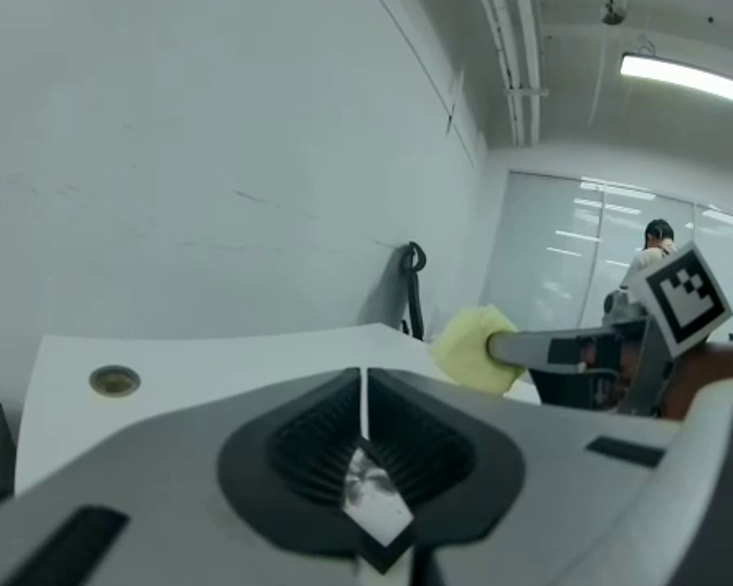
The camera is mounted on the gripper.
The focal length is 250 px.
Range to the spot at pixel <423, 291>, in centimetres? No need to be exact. 181 cm
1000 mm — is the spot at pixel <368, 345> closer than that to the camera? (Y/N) Y
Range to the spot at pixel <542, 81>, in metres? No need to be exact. 1.64 m
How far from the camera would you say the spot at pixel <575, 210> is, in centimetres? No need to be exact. 202 cm
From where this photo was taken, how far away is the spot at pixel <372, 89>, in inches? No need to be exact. 33 in
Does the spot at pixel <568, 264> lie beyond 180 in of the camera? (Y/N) N
